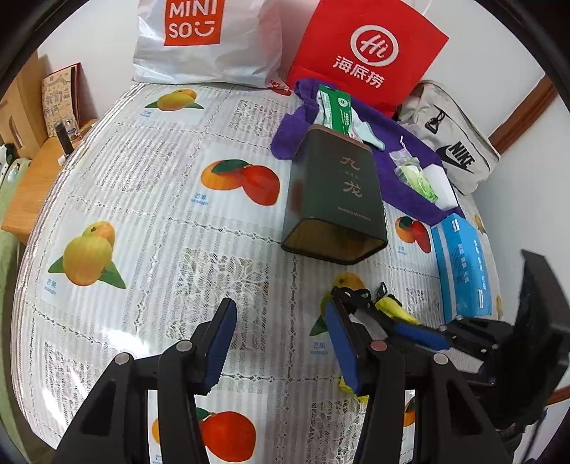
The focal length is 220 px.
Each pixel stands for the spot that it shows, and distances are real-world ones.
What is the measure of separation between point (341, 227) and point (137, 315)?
0.562 feet

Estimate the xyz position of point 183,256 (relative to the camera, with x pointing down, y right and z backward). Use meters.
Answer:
(0.019, -0.085, -0.168)

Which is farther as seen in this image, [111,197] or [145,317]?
[111,197]

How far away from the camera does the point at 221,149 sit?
23.2 centimetres

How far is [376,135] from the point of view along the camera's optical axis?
0.36 metres

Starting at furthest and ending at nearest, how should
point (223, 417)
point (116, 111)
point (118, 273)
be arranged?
point (116, 111) → point (118, 273) → point (223, 417)

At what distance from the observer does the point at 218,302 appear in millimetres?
161

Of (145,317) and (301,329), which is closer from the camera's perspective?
(145,317)

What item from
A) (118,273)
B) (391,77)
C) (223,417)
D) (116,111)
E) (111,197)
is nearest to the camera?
(223,417)

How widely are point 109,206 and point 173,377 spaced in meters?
0.19

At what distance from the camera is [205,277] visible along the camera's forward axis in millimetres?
167

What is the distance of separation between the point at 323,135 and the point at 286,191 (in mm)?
73

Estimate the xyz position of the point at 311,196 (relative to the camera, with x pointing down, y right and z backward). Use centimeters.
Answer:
(-2.6, 1.9, -16.0)

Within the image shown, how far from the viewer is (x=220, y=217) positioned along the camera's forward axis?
0.20m

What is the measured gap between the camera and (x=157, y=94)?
0.25 metres

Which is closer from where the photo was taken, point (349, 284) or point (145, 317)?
point (145, 317)

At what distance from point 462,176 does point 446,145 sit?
112 mm

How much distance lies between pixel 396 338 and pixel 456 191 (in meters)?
0.50

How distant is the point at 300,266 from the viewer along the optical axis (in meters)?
0.20

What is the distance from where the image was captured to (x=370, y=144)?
328 mm

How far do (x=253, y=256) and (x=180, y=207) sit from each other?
0.269 ft

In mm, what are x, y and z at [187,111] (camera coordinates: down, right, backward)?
(-166, -130, -245)

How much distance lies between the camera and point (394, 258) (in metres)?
0.24
